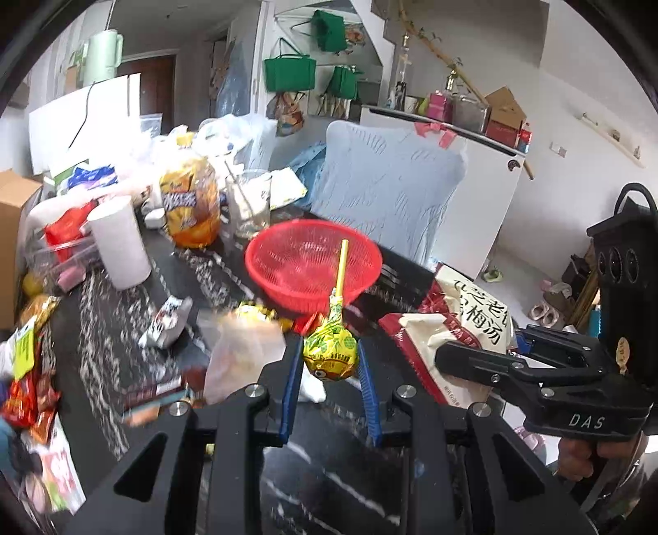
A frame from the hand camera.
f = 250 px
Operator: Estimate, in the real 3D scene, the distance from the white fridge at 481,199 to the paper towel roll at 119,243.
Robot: 67.1 in
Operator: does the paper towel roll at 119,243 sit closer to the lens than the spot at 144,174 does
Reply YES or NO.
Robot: YES
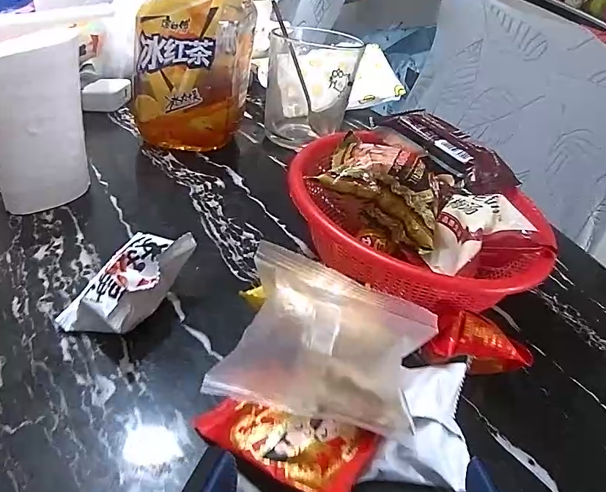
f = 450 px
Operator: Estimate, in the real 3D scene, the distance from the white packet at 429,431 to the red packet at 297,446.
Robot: 2.4 in
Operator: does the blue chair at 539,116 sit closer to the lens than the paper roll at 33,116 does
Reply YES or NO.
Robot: NO
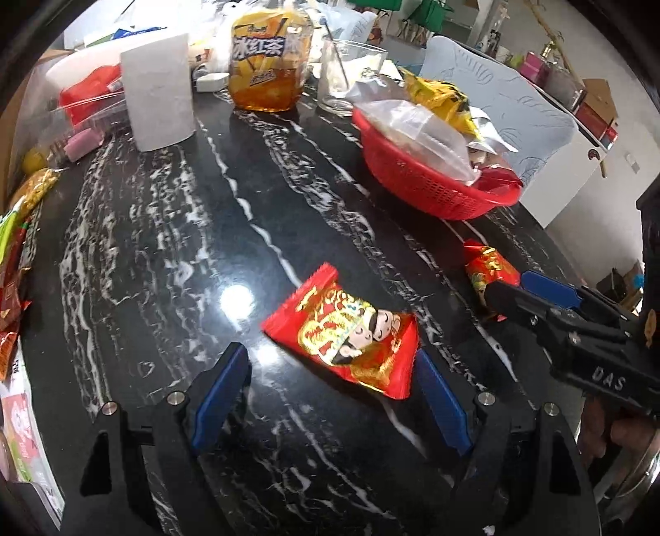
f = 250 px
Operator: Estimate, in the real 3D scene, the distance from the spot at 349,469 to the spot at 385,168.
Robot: 8.0 in
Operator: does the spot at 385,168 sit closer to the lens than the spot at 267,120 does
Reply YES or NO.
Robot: YES
